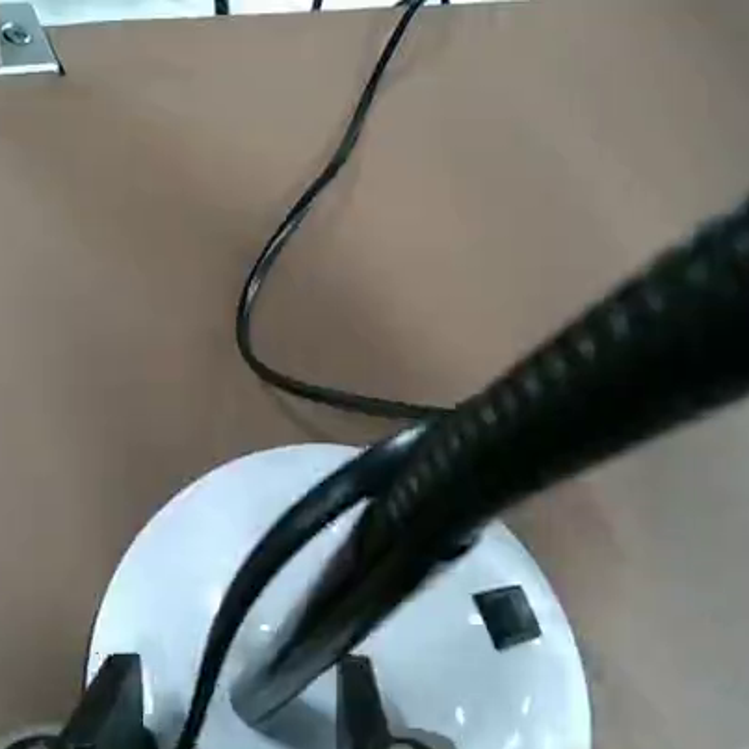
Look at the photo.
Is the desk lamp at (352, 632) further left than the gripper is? No.
